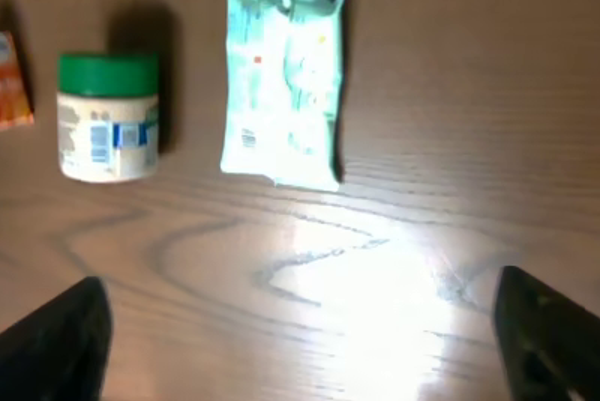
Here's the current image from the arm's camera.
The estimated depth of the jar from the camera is 31.1 cm.
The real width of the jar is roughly 6.3 cm.
